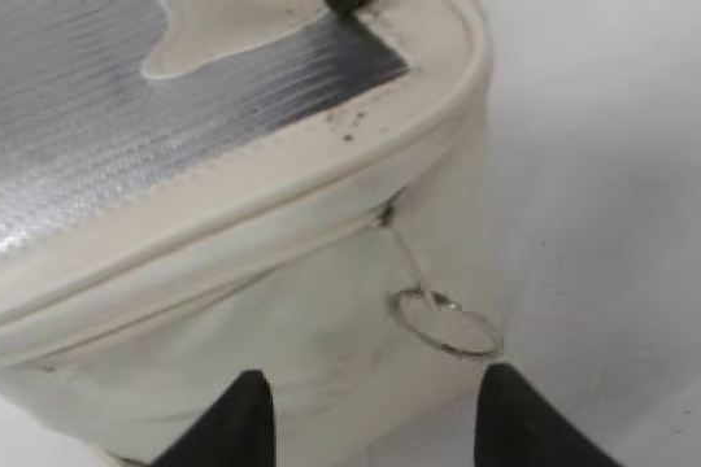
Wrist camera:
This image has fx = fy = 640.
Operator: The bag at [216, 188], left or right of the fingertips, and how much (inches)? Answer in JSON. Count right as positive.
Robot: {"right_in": -1.2}
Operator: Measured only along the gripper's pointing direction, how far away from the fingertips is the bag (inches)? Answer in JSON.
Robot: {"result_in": 0.7}
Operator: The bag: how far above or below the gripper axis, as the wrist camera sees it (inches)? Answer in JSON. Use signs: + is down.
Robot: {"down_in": -1.6}
